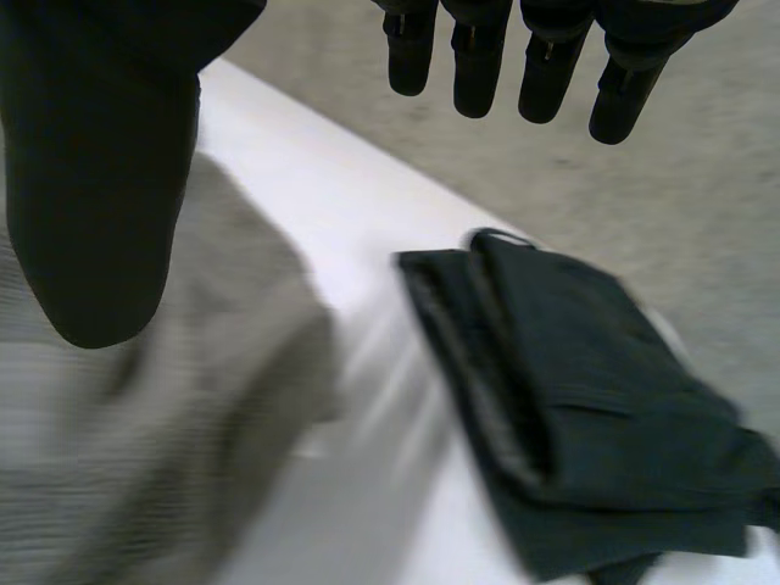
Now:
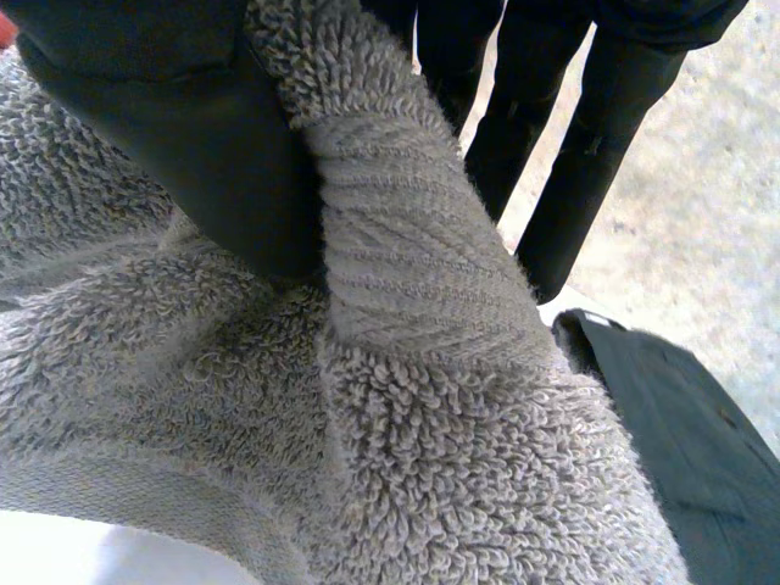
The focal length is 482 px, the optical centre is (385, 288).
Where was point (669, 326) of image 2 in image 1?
[609, 259]
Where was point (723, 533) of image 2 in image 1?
[604, 431]
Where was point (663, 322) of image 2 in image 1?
[604, 258]
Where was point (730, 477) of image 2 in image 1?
[622, 381]
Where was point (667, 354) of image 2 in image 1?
[585, 275]
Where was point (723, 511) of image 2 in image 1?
[607, 411]
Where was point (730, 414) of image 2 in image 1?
[642, 331]
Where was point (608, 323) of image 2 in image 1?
[525, 245]
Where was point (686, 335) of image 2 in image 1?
[630, 271]
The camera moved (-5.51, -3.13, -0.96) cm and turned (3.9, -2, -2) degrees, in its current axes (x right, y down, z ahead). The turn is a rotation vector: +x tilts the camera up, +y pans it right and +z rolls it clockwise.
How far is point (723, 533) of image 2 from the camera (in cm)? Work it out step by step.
In image 1: (604, 431)
Lens distortion: small
Corrected for the turn = (604, 431) rotated by (-3.9, 2, 2) degrees = (624, 479)
Disparity in x = 624 - 723 = -99 px
Pixels from centre = 624 - 385 = 239 px
Depth = (focal length * move right - pixels from centre * move ahead) / disparity = (482 * (-5.51) - 239 * (-0.96)) / (-99) = (-2655.82 - (-229.44)) / (-99) = -2426.38 / (-99) = 24.5 cm
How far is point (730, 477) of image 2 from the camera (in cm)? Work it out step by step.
In image 1: (622, 381)
Lens distortion: small
Corrected for the turn = (622, 381) rotated by (-3.9, 2, 2) degrees = (643, 426)
Disparity in x = 643 - 730 = -87 px
Pixels from centre = 643 - 385 = 258 px
Depth = (focal length * move right - pixels from centre * move ahead) / disparity = (482 * (-5.51) - 258 * (-0.96)) / (-87) = (-2655.82 - (-247.68)) / (-87) = -2408.14 / (-87) = 27.7 cm
